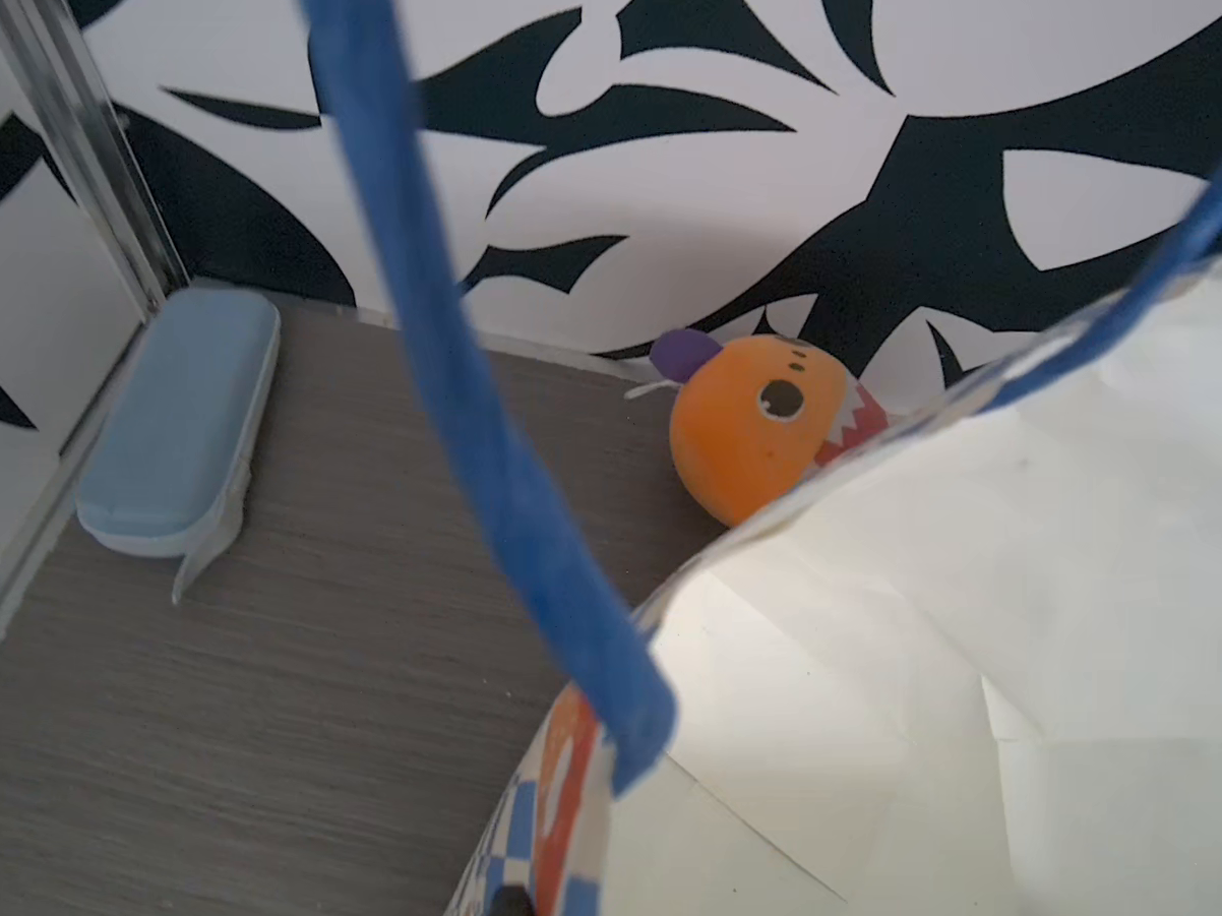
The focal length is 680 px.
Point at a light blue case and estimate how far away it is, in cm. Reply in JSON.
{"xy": [164, 483], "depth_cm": 38.4}
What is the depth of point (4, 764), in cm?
34.6
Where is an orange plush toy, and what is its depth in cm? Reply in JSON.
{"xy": [774, 407], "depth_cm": 36.8}
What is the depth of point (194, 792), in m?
0.345
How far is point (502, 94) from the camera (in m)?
0.377
